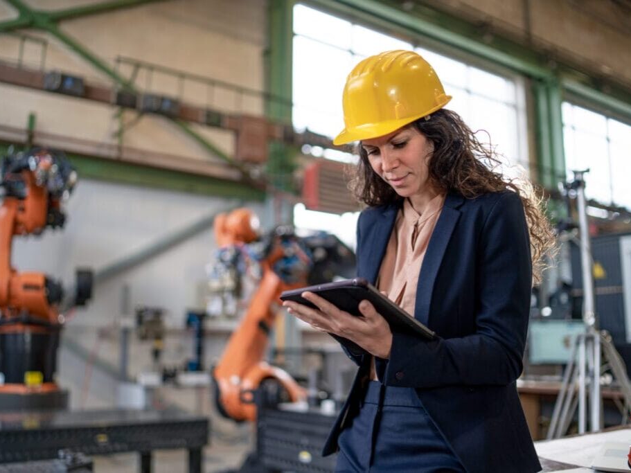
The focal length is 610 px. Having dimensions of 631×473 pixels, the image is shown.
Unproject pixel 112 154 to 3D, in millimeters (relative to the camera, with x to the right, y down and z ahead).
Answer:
(-2176, -877, 6547)

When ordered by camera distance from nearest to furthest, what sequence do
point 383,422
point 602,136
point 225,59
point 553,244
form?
point 383,422, point 553,244, point 225,59, point 602,136

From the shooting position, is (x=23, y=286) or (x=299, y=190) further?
(x=299, y=190)

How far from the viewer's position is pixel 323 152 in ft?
26.5

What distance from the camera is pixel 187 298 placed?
7.00 metres

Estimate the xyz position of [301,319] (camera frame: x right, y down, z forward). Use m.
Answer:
(-0.02, 0.14, 1.06)

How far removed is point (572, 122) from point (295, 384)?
9294 millimetres

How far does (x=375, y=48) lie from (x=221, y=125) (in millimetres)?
3543

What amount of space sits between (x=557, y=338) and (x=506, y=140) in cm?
740

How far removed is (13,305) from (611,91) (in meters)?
9.24

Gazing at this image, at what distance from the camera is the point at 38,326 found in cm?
396

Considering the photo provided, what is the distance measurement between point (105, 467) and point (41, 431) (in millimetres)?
3439

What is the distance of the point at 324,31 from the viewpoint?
8.54 meters

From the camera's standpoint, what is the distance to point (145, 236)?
22.5 feet

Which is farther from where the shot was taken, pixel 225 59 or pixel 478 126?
pixel 225 59

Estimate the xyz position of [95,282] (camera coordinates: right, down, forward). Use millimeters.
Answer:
(-2309, 486, 6398)

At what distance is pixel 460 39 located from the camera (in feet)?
25.4

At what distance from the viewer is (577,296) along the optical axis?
4.49 meters

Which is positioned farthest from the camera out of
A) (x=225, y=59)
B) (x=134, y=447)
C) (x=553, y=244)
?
(x=225, y=59)

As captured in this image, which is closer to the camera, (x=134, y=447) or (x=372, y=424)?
(x=372, y=424)

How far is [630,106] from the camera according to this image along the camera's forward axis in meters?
9.87

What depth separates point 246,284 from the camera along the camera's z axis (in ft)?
15.5

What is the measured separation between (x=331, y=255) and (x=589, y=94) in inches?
344
